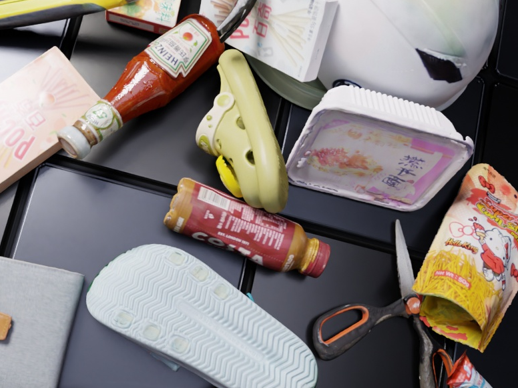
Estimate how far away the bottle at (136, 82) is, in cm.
63.3
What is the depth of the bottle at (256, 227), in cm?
64.8
